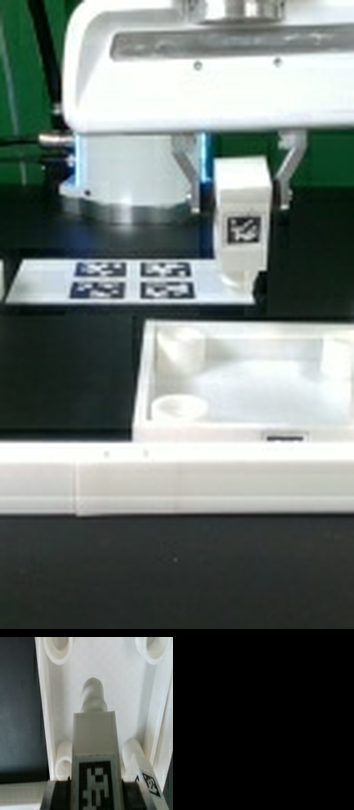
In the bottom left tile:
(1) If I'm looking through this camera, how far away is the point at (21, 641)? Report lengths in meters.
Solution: approx. 0.171 meters
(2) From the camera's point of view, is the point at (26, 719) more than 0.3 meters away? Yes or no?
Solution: no
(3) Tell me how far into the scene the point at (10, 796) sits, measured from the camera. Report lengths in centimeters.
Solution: approx. 22.7 centimeters
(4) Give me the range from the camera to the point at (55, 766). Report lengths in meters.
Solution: approx. 0.205 meters
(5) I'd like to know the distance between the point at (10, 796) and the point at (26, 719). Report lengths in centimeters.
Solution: approx. 8.9 centimeters
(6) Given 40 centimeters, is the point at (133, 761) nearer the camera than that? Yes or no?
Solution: yes
